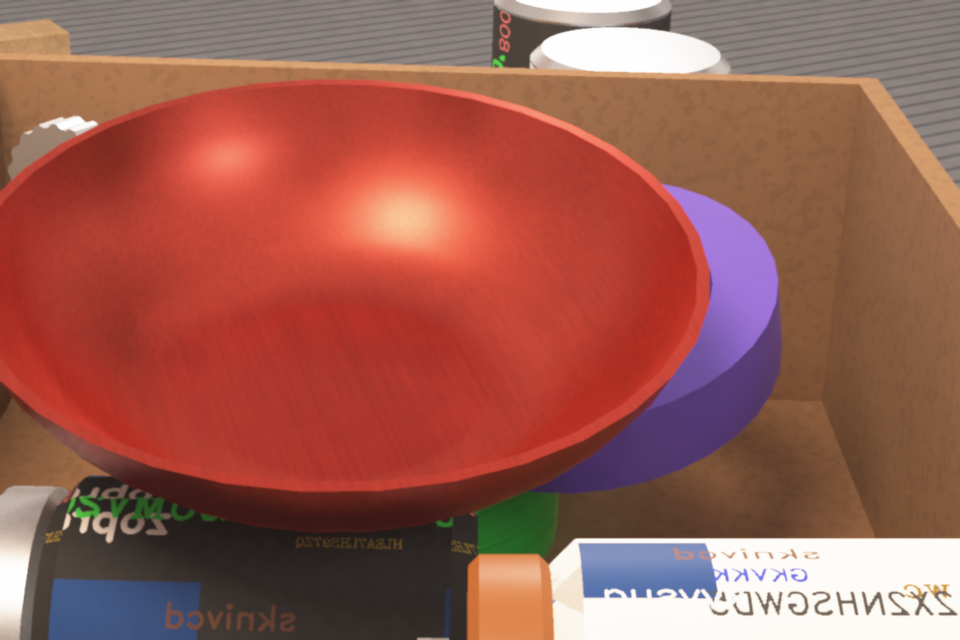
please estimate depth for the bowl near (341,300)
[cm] The camera sees the bowl near (341,300) at a depth of 47.2 cm.
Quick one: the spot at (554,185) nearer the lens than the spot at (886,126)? yes
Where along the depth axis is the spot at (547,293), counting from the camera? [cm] Seen from the camera, the spot at (547,293) lies at a depth of 46.3 cm.
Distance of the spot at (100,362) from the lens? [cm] The camera is separated from the spot at (100,362) by 43.3 cm.
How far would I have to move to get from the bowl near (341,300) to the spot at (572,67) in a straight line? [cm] The Euclidean distance from the bowl near (341,300) to the spot at (572,67) measures 19.7 cm.
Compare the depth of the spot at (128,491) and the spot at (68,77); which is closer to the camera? Depth-wise, of the spot at (128,491) and the spot at (68,77), the nearer is the spot at (128,491).
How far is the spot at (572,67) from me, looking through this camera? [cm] The distance between the lens and the spot at (572,67) is 63.6 cm.
